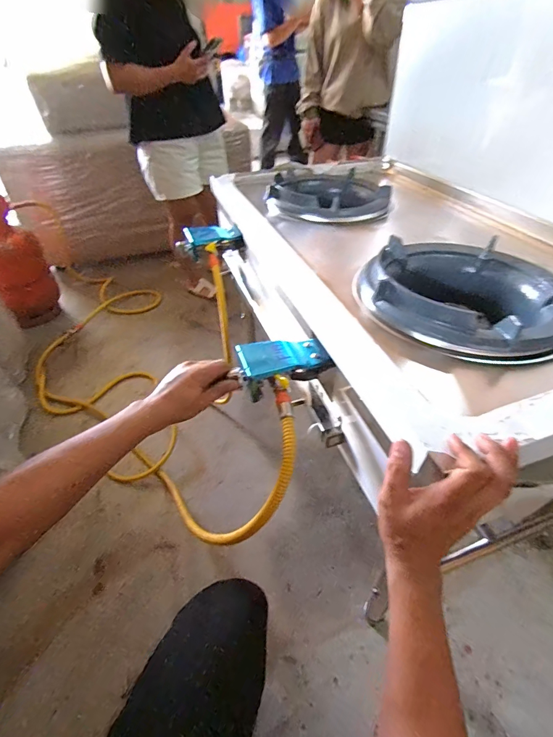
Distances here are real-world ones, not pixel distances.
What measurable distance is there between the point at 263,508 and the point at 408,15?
136.5 cm

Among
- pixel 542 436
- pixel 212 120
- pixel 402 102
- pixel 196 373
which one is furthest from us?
pixel 212 120

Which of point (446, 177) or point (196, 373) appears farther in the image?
point (446, 177)

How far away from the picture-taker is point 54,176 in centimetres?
206.7

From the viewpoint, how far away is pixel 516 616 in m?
0.850

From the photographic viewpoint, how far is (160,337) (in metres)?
1.771

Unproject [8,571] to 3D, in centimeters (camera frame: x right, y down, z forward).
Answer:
(-66.3, 50.4, 91.4)

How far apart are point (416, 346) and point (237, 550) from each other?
71.6 cm

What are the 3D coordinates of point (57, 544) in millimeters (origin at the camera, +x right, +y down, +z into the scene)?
(-586, 470, 988)

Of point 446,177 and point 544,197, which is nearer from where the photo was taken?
point 544,197

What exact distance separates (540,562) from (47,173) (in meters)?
2.721

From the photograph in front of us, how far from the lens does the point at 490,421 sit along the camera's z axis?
1.303 ft

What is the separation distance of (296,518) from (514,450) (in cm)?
79.8

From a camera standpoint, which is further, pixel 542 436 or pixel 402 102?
pixel 402 102

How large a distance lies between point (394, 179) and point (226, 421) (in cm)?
101.6

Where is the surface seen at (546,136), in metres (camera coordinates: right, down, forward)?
(0.691, -0.595, 0.945)

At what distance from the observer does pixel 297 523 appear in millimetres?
1041

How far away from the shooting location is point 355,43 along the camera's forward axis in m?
1.790

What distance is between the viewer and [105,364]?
1.657 m

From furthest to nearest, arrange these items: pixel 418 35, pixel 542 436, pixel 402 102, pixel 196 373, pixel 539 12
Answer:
pixel 402 102 > pixel 418 35 > pixel 539 12 > pixel 196 373 > pixel 542 436

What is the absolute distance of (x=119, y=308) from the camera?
1934 mm

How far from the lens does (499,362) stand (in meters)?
0.534

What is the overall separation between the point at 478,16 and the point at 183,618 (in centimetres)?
154.0
